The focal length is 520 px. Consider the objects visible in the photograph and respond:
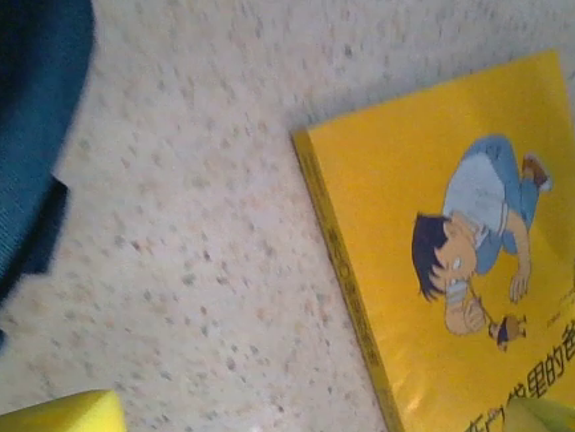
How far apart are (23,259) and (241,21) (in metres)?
0.110

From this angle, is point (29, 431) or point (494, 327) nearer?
point (29, 431)

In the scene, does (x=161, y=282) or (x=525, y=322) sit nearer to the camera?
(x=161, y=282)

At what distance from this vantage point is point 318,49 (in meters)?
0.204

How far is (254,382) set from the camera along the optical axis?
18.6 centimetres

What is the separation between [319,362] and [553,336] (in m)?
0.126

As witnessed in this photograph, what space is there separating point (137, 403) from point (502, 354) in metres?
0.159

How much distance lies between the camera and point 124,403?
0.165 meters

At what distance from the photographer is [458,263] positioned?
0.717 feet

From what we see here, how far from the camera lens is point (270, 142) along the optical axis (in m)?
0.193

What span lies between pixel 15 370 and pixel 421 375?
14.7 cm

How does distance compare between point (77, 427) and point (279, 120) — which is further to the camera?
point (279, 120)

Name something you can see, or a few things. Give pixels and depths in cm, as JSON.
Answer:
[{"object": "book", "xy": [465, 301], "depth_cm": 21.9}]

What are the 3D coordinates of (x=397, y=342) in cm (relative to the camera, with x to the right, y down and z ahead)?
(4.4, 5.0, 20.2)

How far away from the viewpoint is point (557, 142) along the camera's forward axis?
0.804 feet

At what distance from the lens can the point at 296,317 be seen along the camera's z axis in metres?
0.195

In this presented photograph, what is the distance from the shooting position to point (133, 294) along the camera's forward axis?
0.551ft

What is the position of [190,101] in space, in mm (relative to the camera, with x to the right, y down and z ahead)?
(-33, -39, 179)
